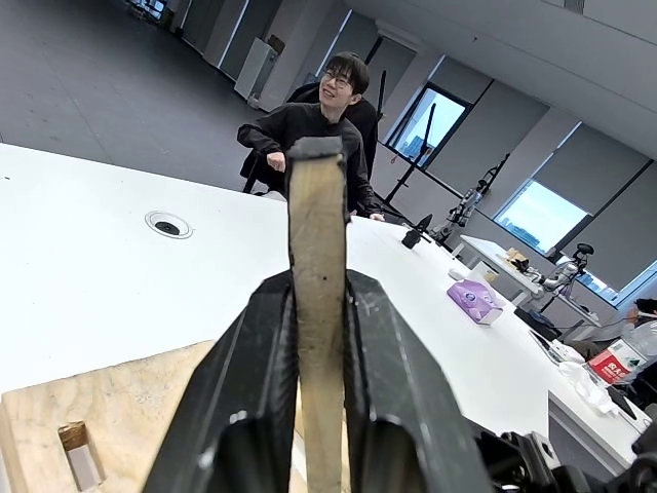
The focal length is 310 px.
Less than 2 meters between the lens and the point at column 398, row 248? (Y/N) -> Y
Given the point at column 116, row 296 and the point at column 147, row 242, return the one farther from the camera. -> The point at column 147, row 242
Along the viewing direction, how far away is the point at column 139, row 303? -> 0.297 meters
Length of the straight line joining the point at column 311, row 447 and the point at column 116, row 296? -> 0.271 meters
